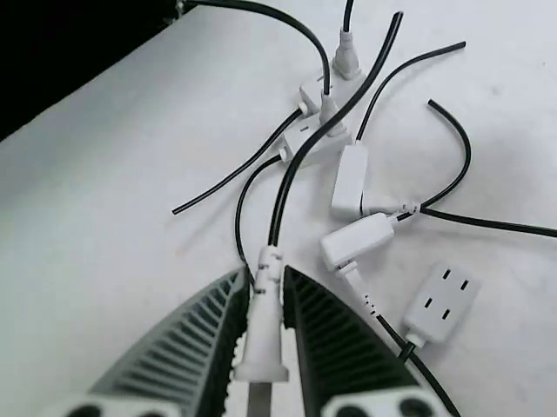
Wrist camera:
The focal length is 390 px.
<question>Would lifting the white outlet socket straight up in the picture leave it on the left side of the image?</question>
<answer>no</answer>
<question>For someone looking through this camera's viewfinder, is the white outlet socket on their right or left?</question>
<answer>right</answer>
